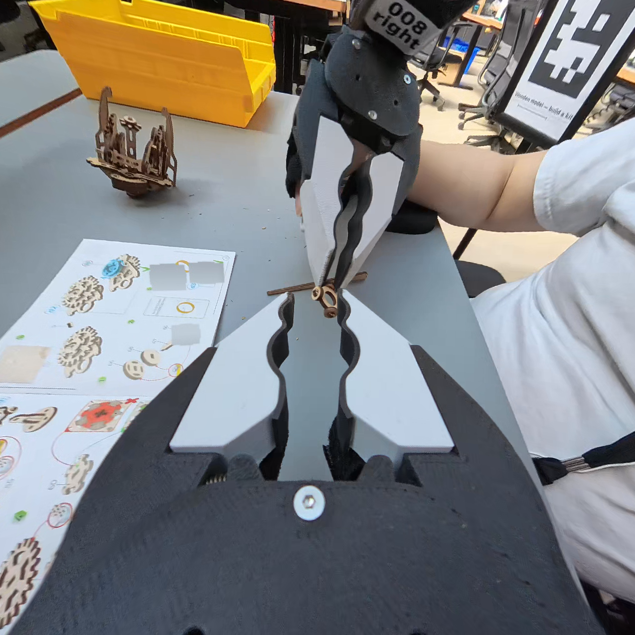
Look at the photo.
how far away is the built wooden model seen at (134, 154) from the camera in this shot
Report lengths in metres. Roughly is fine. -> It's about 0.28 m away.
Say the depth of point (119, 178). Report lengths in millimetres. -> Roughly 272 mm.
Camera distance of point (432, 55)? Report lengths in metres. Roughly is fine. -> I'd estimate 2.84 m.
